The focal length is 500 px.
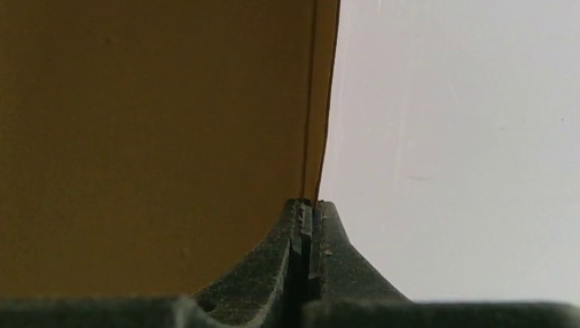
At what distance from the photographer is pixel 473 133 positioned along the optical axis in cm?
49.1

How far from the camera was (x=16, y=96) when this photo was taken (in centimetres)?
21.1

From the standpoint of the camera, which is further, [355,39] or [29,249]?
[355,39]

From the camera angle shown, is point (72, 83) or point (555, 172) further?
point (555, 172)

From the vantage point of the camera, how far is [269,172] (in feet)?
0.662

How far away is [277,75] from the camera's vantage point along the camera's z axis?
0.202 metres

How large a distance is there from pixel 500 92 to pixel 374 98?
0.418 feet

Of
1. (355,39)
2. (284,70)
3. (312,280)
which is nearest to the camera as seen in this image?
(312,280)

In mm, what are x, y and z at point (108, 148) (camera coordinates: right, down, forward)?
(-74, -7, 211)

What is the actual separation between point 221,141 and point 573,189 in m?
0.429

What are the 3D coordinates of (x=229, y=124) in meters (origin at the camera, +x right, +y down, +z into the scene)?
(-0.024, -0.016, 0.205)

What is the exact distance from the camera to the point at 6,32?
209mm

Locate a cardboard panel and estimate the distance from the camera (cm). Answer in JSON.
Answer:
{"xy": [72, 73], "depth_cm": 20.9}

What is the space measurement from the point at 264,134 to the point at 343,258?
114mm

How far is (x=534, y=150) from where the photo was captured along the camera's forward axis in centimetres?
48.7

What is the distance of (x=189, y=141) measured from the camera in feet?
0.677

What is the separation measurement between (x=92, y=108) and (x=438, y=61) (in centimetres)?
36.8

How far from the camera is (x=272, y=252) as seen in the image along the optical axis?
10.0 centimetres
